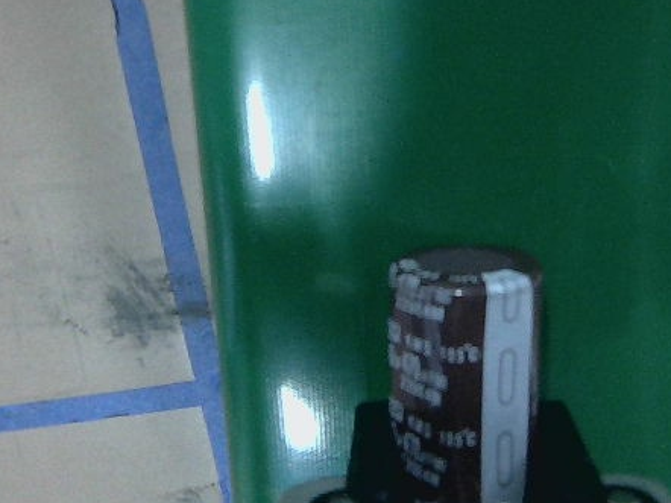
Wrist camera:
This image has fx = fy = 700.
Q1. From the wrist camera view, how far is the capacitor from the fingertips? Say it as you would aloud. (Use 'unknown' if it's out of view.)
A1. three centimetres

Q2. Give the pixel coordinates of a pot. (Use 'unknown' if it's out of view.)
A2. unknown

